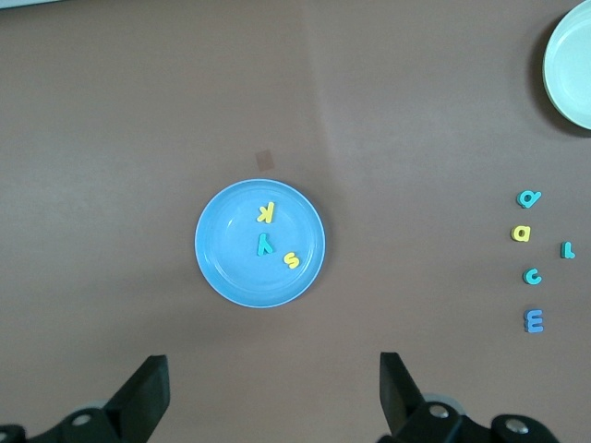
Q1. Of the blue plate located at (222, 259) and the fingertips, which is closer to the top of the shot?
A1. the blue plate located at (222, 259)

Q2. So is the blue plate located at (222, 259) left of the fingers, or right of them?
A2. left

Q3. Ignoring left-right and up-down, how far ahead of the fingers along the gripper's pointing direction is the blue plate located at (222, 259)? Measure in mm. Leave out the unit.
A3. 398

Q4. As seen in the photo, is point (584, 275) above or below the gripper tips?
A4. above

